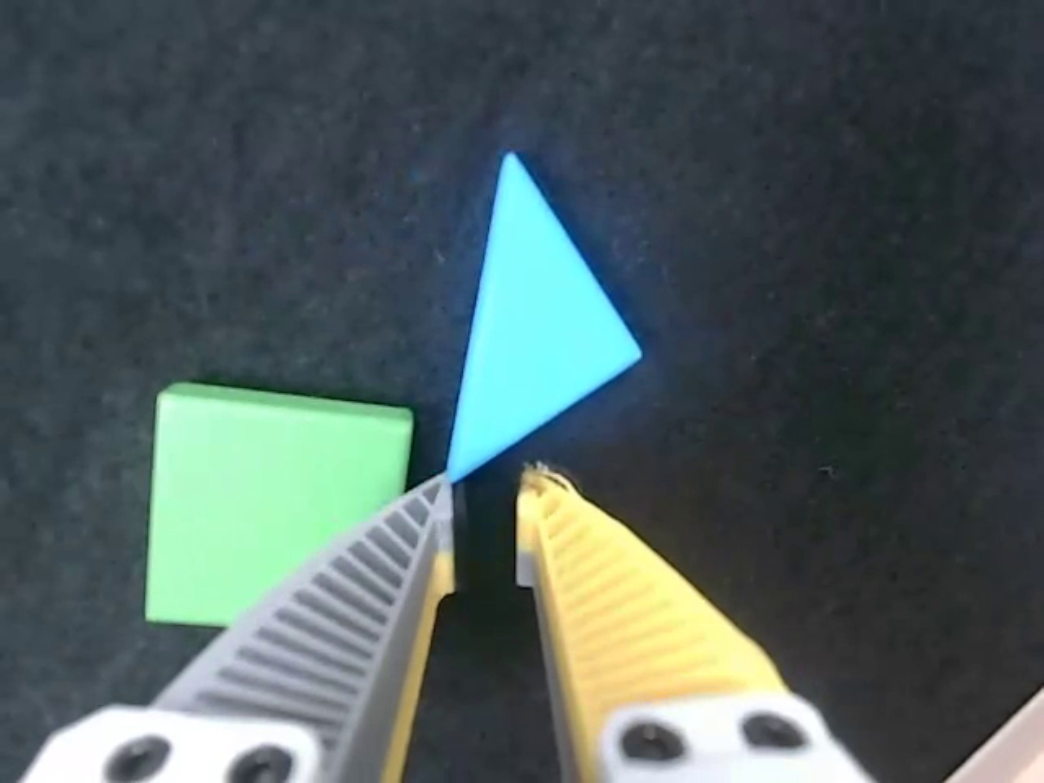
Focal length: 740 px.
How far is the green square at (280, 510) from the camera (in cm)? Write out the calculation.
Physical size ~ 3.0 cm
Edges: (151, 501), (366, 517)
Size in pixels = sqrt((366 - 151)**2 + (517 - 501)**2) = 216 px
Depth = focal length * physical size / size in pixels = 740 * 3.0 / 216 = 10.3 cm
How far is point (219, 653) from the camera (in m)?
0.08
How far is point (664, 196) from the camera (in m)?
0.11
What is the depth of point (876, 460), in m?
0.12
